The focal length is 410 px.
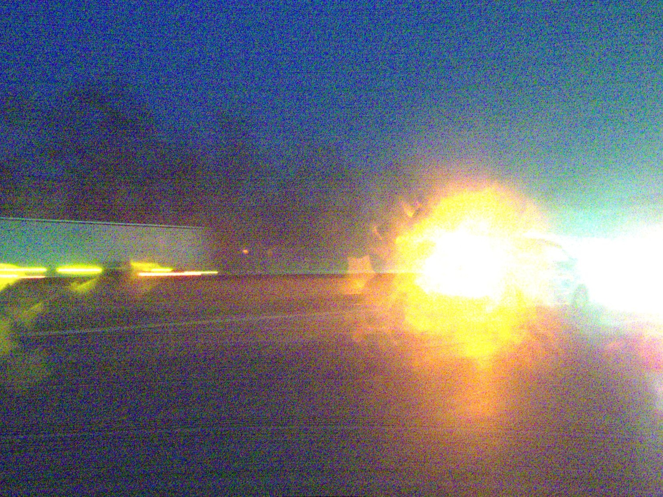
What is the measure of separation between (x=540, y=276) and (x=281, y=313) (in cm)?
665

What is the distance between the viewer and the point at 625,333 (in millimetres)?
8037

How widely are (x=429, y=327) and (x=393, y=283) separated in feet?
4.95

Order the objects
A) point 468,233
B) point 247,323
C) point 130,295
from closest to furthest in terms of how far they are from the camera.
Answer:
point 247,323 < point 130,295 < point 468,233

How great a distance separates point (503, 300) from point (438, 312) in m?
2.23

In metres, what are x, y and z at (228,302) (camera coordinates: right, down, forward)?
(-2.42, 1.23, 9.60)

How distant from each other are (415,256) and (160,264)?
23.4 meters

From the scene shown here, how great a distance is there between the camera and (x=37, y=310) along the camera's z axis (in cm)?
774

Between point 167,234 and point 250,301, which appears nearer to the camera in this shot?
point 250,301

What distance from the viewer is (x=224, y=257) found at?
99.1ft

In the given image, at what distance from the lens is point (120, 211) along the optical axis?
26.6 m

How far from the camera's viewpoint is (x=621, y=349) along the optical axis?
21.8 ft

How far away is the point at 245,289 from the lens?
9.98 meters

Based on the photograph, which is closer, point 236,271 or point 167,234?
point 236,271

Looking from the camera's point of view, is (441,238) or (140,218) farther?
(140,218)

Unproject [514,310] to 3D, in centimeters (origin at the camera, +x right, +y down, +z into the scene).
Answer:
(450, 147, 1004)

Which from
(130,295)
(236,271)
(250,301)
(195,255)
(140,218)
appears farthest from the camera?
(195,255)

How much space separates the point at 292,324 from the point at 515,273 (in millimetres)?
5693

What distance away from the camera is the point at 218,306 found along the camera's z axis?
9356 millimetres

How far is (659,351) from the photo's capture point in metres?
6.56

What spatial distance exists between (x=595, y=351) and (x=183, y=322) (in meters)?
7.34

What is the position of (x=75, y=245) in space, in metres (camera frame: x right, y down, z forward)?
(-15.96, -0.17, 25.35)

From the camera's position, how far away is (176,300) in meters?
9.10
